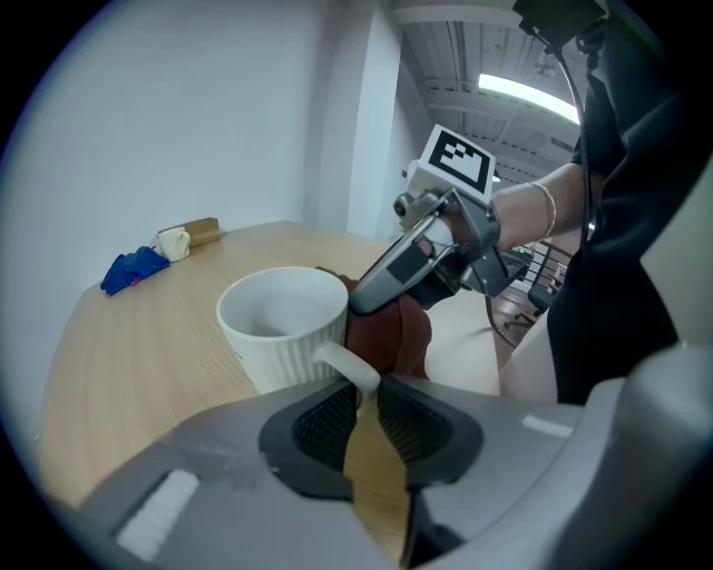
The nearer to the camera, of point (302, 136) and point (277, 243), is point (277, 243).
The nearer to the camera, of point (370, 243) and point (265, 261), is point (265, 261).
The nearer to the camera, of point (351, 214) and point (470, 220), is point (470, 220).
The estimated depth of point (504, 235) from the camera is 12.9 cm.
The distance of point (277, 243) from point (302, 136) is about 76.6 cm.
